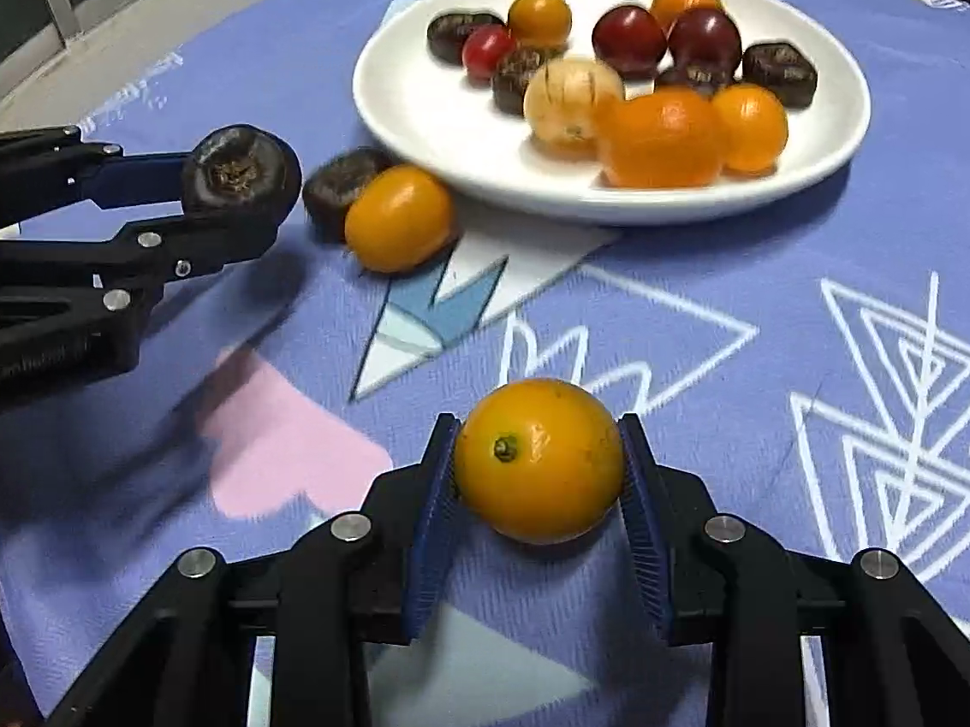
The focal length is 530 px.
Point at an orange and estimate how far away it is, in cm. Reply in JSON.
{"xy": [538, 448], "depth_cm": 9.4}
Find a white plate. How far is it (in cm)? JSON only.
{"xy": [419, 105], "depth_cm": 24.6}
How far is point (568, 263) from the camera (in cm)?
18.7
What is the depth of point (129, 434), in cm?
14.8
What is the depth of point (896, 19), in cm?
34.2
